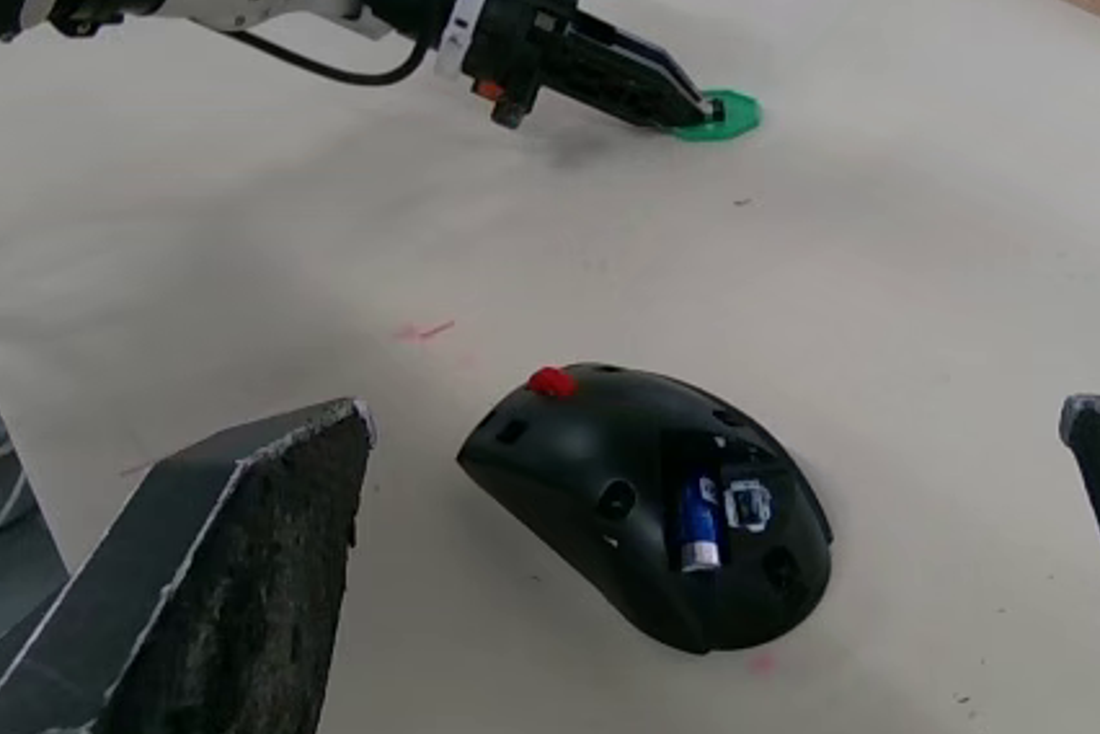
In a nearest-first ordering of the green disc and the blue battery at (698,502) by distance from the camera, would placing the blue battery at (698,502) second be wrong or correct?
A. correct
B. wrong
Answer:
B. wrong
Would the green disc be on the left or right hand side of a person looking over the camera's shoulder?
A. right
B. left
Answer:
A. right
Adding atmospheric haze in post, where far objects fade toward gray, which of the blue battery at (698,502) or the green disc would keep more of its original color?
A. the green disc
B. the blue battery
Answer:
B. the blue battery
